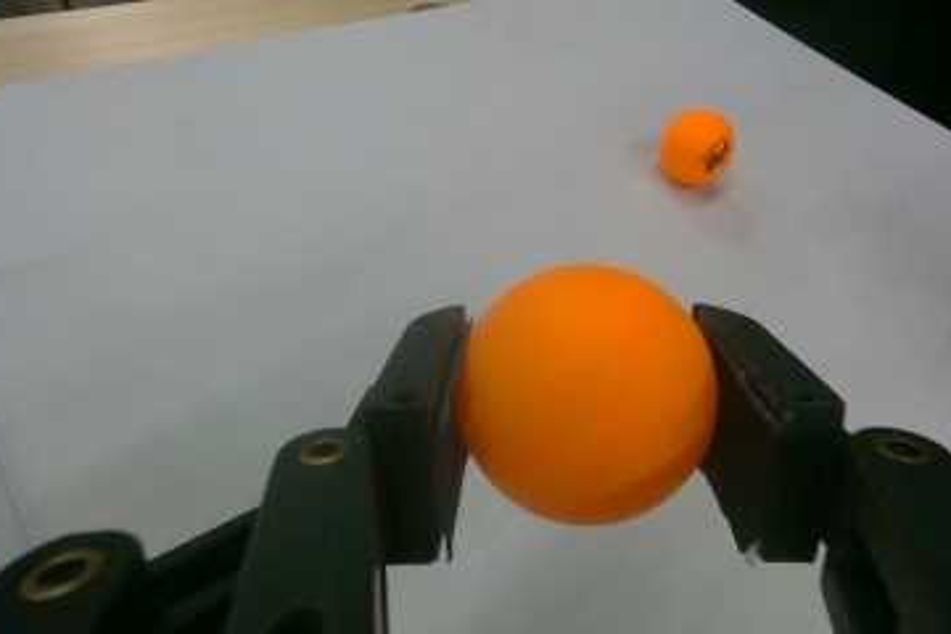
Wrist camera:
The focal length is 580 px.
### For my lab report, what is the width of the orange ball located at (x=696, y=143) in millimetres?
37

